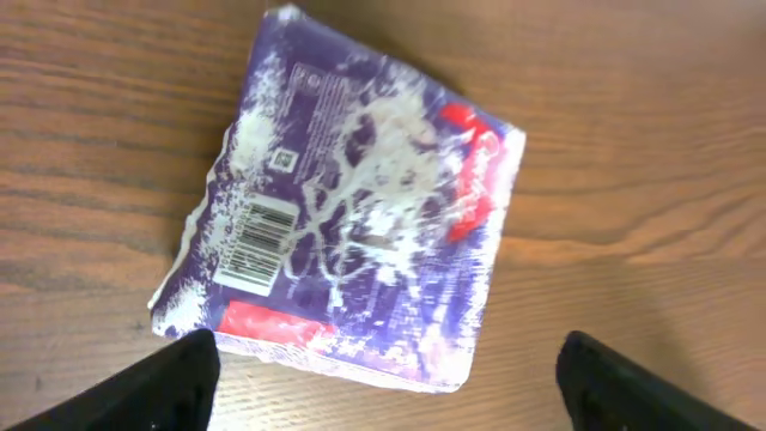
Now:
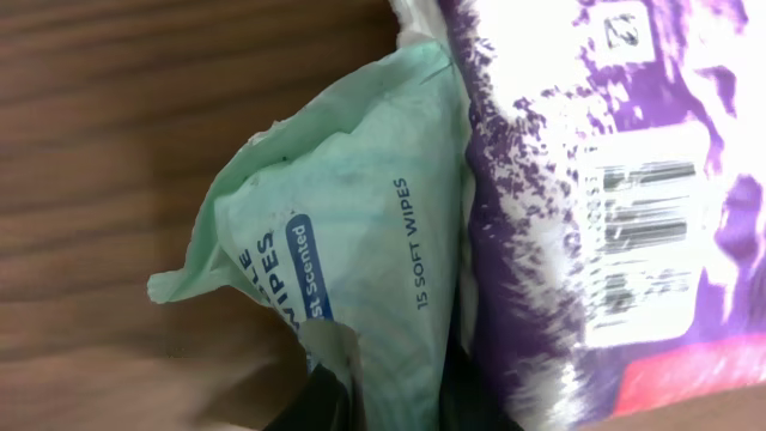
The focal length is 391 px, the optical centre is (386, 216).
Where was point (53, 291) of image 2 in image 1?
out of view
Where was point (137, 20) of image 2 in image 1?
[100, 84]
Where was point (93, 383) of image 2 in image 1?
out of view
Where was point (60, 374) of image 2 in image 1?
out of view
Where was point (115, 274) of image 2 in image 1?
[9, 217]
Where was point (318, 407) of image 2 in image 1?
on the gripper
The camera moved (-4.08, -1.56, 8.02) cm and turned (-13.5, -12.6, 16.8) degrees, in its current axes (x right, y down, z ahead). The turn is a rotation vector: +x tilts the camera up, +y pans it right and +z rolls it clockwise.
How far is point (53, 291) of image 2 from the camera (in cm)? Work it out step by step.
In image 1: out of view, so can't triangulate
Estimated depth ≈ 9.7 cm
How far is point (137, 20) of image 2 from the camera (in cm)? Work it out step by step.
In image 1: (100, 84)
Lens distortion: small
Without the rotation = (100, 84) rotated by (13.5, 12.6, -16.8) degrees = (162, 74)
Parallax in y = 74 - 20 = 54 px
Pixels from centre = 74 - 216 = -142 px
Depth = (focal length × move down - pixels from centre × move ahead) / parallax = (391 × (-1.56) - (-142) × 8.02) / 54 = (-609.96 - (-1138.84)) / 54 = 528.88 / 54 = 9.8 cm
